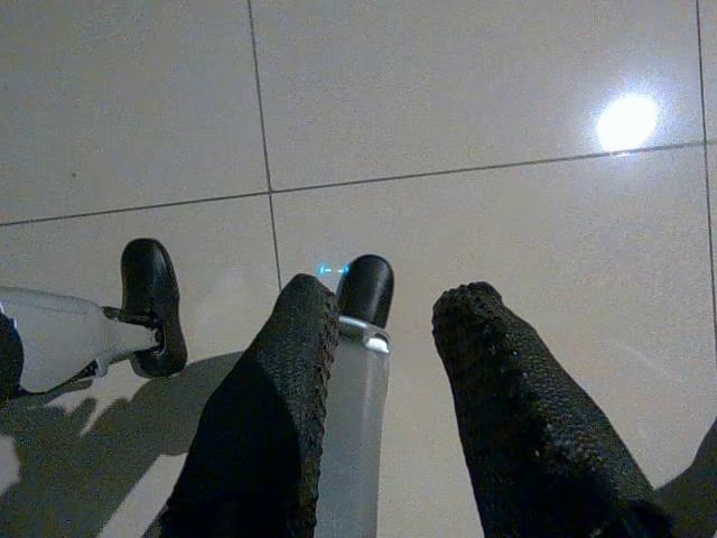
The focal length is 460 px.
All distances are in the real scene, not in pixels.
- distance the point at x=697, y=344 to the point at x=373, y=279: 17.5 inches
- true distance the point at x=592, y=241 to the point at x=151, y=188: 23.8 inches
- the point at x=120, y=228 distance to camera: 24.2 inches
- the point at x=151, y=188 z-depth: 24.2 inches
